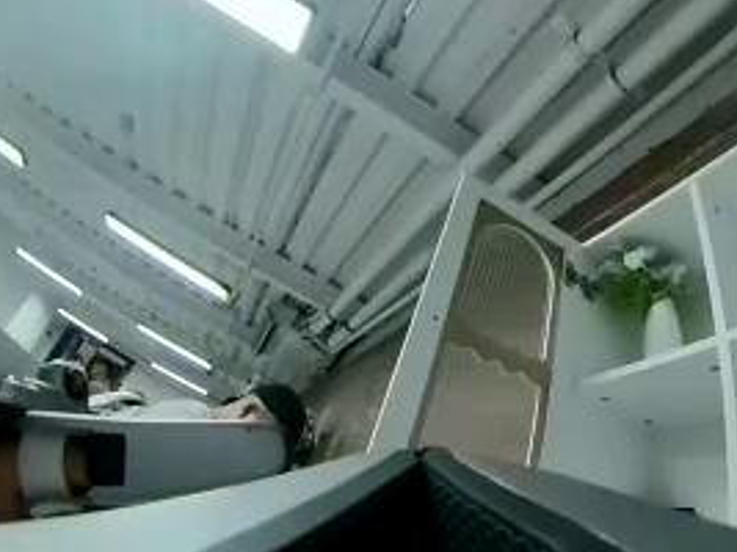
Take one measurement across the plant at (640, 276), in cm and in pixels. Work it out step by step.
Physical span ≈ 16.5 cm
Endpoints: (599, 295), (675, 261)
Span in the image = sqrt((675 - 599)^2 + (295 - 261)^2) = 83 px
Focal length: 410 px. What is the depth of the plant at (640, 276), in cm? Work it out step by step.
Distance = focal length * physical span / span in the image = 410 * 16.5 / 83 = 81.5 cm
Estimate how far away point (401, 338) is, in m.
2.539
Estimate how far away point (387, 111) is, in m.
1.665
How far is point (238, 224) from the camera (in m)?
3.022
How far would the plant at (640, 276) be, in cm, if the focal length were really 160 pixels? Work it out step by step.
Distance = focal length * physical span / span in the image = 160 * 16.5 / 83 = 31.8 cm
